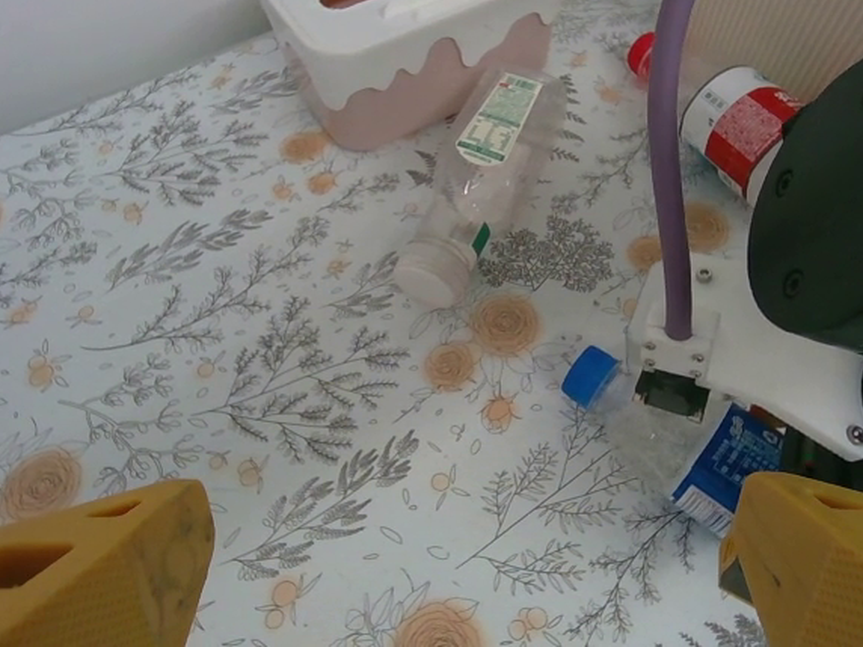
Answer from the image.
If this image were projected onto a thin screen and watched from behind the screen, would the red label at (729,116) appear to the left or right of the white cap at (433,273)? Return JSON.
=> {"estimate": "left"}
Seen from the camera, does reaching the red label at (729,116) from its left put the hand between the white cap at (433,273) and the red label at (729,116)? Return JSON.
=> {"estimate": "yes"}
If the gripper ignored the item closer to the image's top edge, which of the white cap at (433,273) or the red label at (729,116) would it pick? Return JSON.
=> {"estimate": "the white cap"}
